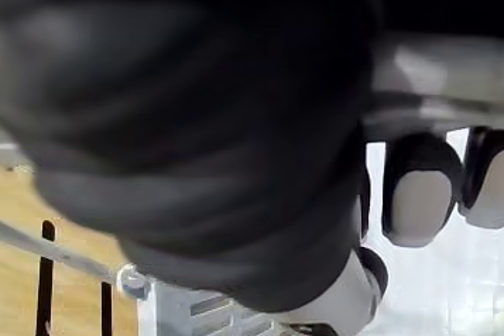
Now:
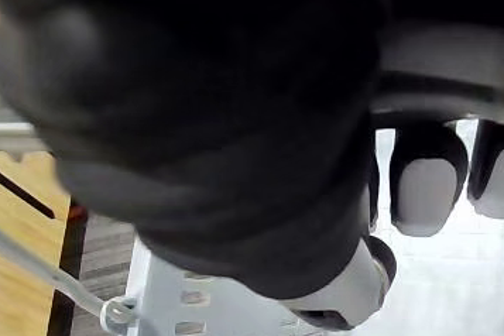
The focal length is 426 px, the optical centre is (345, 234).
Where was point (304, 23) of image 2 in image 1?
on the gripper
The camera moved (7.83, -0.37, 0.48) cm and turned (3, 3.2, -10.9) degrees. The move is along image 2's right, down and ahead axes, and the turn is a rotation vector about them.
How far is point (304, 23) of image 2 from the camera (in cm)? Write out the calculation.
In image 1: it moves with the camera, so can't triangulate
Depth by eye ≈ 4.7 cm
